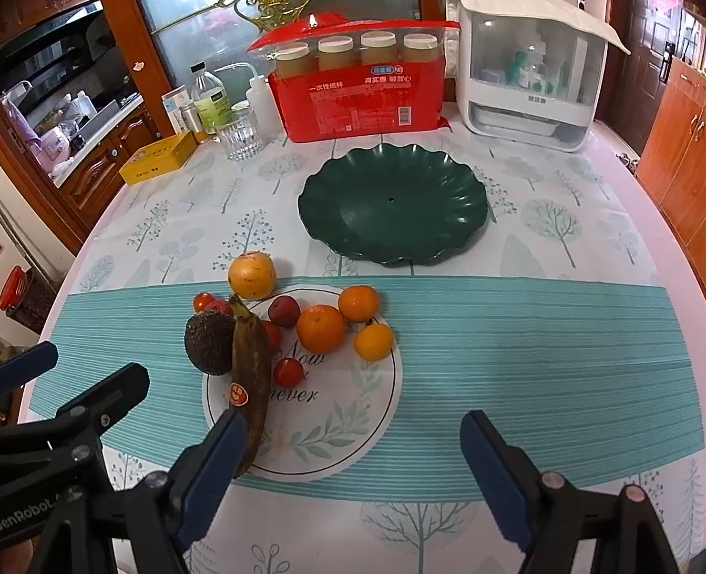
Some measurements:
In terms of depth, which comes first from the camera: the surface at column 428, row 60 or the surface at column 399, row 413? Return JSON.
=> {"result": "surface at column 399, row 413"}
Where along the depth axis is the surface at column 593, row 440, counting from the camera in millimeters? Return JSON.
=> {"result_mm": 218}
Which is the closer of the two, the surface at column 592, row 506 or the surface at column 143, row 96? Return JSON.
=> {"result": "surface at column 592, row 506"}
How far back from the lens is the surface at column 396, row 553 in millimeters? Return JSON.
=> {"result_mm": 193}
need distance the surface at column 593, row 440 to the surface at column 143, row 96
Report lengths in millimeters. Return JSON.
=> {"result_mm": 1081}
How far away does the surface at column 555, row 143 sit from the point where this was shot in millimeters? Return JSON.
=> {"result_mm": 484}
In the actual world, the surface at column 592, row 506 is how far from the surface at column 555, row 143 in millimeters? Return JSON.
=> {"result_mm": 636}
